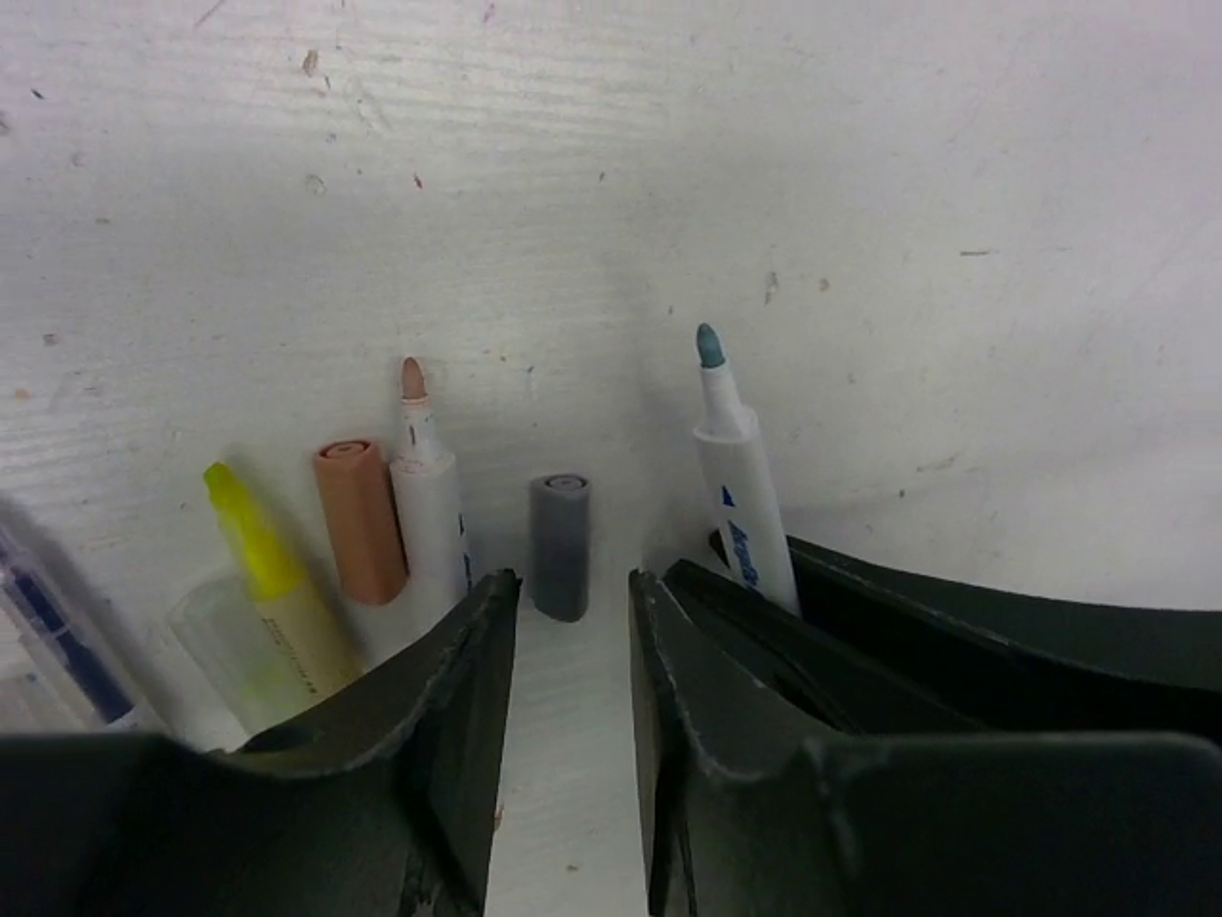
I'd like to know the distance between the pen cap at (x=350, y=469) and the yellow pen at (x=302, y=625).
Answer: 3.3 cm
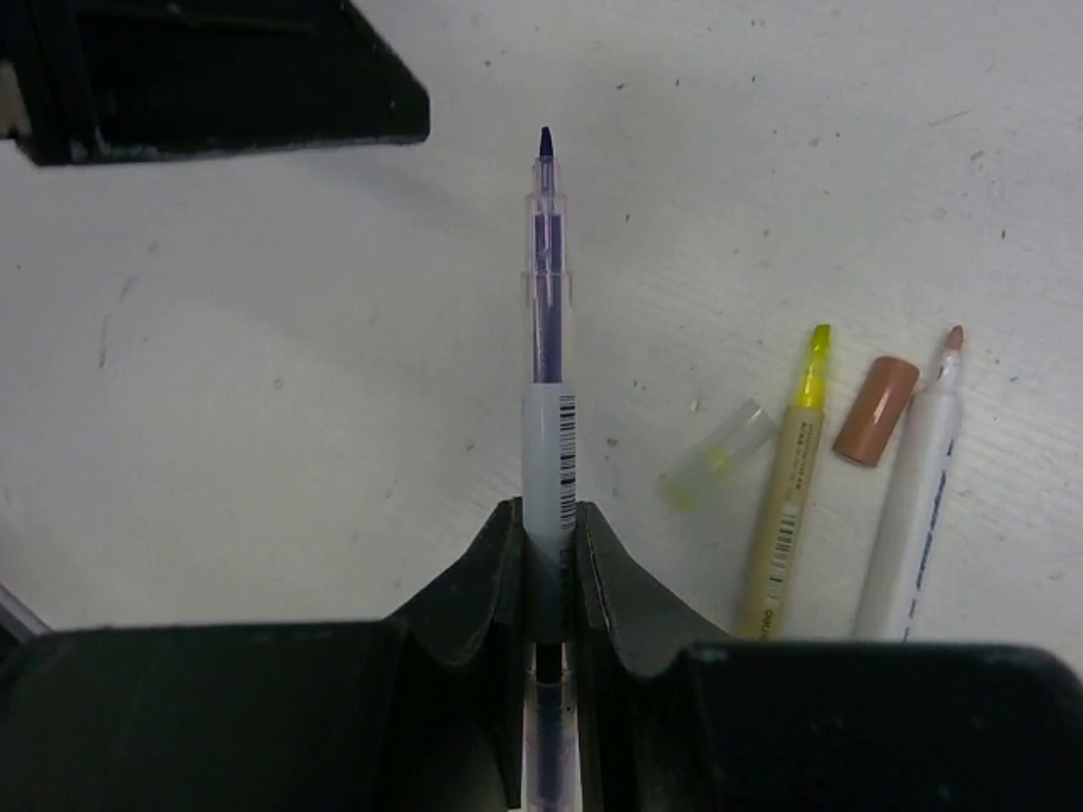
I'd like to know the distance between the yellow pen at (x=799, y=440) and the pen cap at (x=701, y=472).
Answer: 3.1 cm
